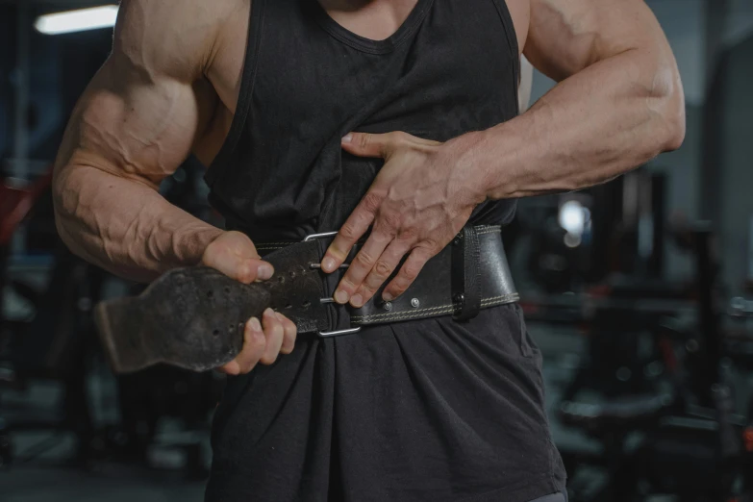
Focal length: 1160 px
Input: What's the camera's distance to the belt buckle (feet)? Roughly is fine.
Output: 4
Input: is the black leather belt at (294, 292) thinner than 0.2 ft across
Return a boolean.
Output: false
